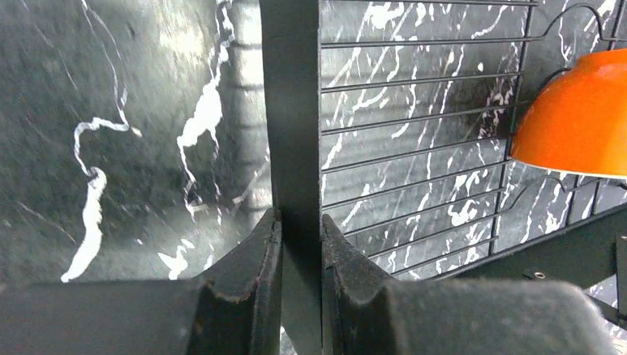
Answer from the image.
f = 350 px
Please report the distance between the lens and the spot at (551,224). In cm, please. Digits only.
31.4

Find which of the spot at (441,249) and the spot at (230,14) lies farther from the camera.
spot at (441,249)

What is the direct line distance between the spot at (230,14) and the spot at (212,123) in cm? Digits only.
4.5

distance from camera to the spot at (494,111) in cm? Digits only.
23.4

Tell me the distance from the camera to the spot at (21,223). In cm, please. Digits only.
13.0

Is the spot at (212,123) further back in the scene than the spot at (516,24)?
No

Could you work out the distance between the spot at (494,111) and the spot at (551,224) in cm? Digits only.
14.9

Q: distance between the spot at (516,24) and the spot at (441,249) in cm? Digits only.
15.5

